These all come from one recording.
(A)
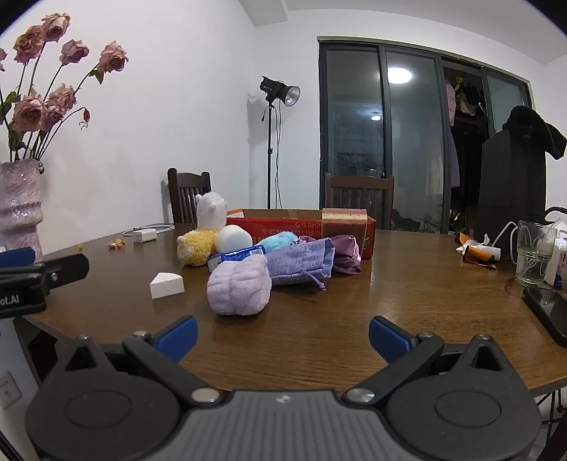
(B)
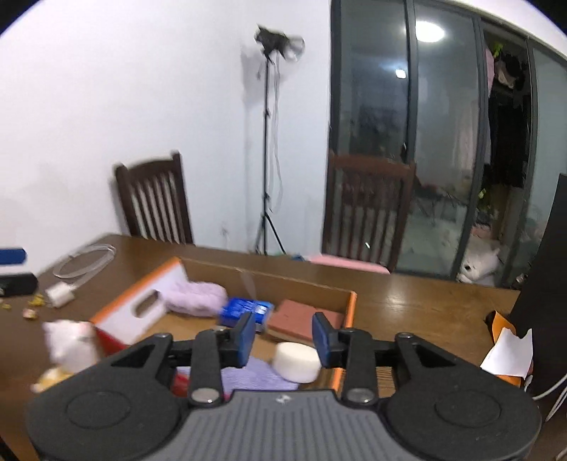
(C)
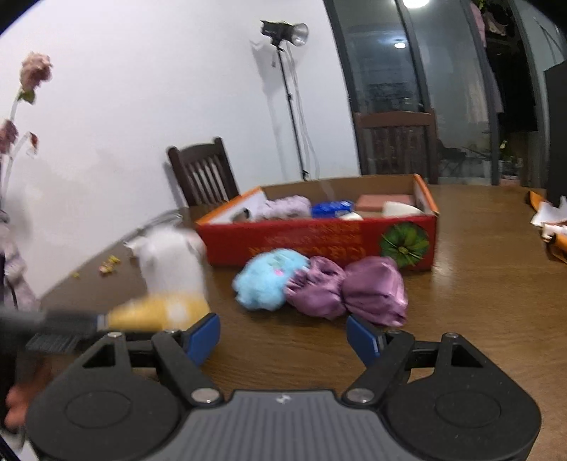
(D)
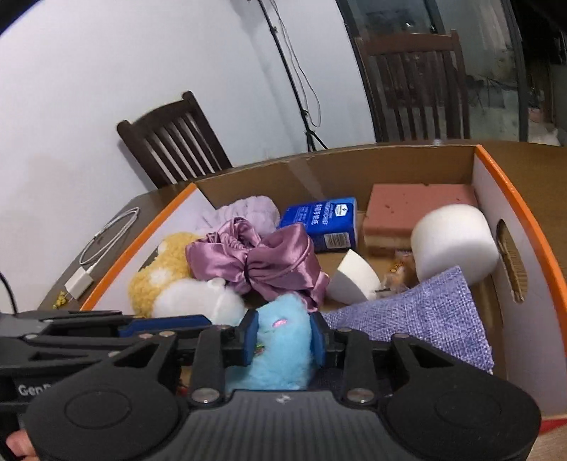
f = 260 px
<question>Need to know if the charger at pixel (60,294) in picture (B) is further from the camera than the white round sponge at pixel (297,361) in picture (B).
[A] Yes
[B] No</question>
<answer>A</answer>
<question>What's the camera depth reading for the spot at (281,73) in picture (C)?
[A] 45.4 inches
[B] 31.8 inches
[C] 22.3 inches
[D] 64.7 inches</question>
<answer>D</answer>
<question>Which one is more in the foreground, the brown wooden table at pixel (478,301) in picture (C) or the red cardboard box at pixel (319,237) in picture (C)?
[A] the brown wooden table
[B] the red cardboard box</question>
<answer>A</answer>
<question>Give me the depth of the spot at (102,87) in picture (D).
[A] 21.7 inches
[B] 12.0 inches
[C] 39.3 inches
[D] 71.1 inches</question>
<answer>A</answer>
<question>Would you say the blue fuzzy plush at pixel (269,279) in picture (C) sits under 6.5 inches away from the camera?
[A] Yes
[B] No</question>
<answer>B</answer>
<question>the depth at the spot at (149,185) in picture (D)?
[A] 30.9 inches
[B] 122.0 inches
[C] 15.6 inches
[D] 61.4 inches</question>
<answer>A</answer>
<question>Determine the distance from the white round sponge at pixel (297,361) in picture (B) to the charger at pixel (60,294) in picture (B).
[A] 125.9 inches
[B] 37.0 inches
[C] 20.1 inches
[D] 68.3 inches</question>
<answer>C</answer>
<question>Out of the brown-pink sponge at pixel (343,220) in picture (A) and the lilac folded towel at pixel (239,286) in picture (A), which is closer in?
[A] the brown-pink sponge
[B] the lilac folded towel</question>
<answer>B</answer>
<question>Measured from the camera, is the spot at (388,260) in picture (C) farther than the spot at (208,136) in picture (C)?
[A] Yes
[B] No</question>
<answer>B</answer>
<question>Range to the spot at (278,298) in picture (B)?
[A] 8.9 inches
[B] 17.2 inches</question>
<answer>B</answer>
